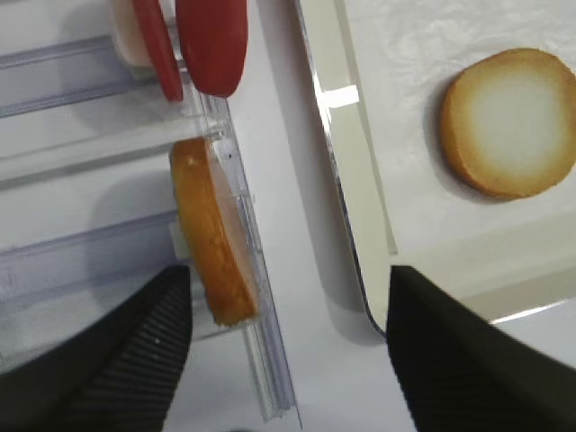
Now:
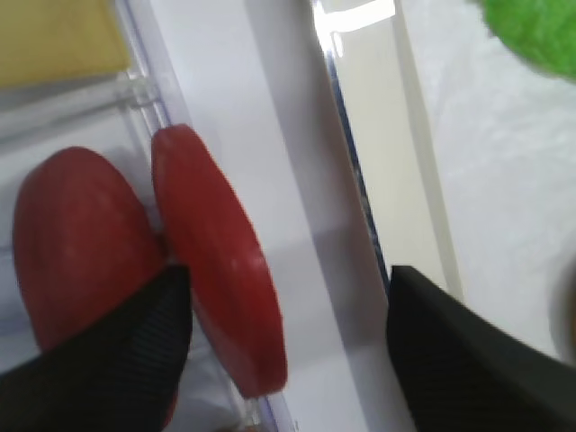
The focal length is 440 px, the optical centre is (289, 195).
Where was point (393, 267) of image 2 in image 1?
on the gripper
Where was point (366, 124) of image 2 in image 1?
out of view
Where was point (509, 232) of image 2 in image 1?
[395, 70]
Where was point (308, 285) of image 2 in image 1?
[267, 96]
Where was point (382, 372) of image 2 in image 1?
[314, 164]
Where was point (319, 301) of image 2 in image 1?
[274, 108]
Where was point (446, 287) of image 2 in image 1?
[356, 104]
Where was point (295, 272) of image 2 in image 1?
[259, 86]
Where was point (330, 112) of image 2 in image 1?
out of view
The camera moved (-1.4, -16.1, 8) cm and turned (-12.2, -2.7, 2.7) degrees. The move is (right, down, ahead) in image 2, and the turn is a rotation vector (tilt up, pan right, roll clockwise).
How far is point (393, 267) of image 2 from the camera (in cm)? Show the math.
Same point in image 1: it moves with the camera, so can't triangulate
Depth by eye ≈ 11.7 cm
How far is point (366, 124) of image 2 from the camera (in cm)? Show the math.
Same point in image 1: out of view, so can't triangulate
Depth by eye ≈ 16.9 cm
